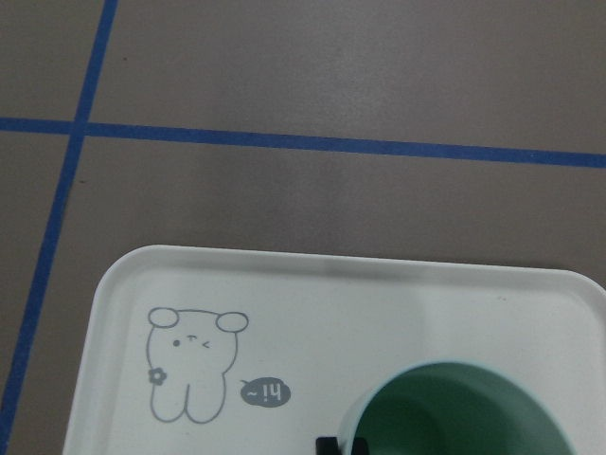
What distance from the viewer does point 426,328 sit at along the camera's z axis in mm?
261

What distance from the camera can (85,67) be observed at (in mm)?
312

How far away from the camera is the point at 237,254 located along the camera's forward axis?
0.884 ft

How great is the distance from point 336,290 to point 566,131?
0.19 m

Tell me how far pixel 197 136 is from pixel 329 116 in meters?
0.09

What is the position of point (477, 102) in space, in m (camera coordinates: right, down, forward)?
(0.122, -0.086, 0.305)

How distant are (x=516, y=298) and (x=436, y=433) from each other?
0.10 meters

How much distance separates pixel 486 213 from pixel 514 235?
2.2cm

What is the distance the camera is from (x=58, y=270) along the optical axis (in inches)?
10.72

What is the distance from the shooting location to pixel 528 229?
0.919 ft

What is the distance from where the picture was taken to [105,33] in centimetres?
32.0

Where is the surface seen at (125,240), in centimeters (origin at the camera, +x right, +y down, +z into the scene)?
(-11.3, 0.9, 27.8)

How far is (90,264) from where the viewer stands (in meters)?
0.27

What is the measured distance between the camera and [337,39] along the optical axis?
31.9 centimetres

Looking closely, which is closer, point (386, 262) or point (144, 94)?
point (386, 262)

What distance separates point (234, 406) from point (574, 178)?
0.854ft

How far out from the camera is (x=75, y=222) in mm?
281

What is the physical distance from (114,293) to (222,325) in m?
0.07

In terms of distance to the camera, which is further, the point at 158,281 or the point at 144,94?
the point at 144,94

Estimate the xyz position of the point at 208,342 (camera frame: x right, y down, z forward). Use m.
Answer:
(-0.056, 0.069, 0.259)

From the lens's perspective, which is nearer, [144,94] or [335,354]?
[335,354]
